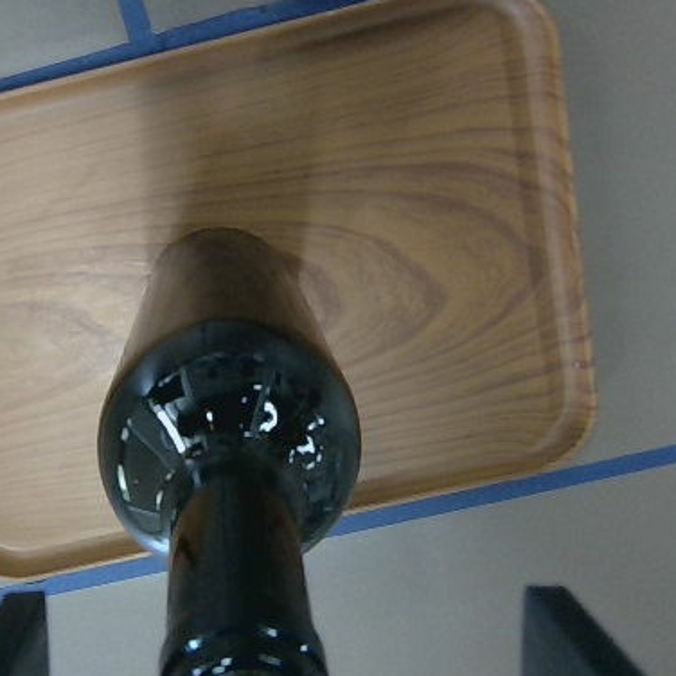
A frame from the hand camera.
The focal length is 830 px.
**how far is the tray at pixel column 383, row 137 off the gripper centerline, left or right?
a: right by 2.3 inches
b: left by 2.3 inches**
a

**distance camera the tray at pixel column 383, row 137
a: 27.3 inches
b: 3.7 inches
c: 14.0 inches
d: 7.2 inches**
c

